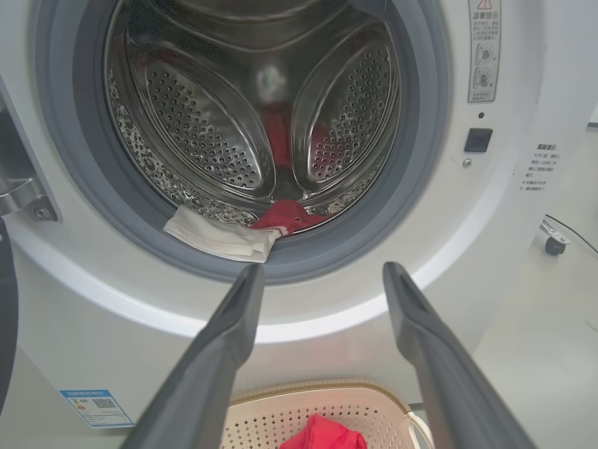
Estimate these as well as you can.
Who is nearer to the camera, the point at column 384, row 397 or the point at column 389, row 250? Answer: The point at column 389, row 250 is nearer.
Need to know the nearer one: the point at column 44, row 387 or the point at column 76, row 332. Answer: Looks like the point at column 76, row 332.
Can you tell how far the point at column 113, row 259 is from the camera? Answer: Its depth is about 0.323 metres.
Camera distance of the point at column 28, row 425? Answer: 0.411 metres from the camera.
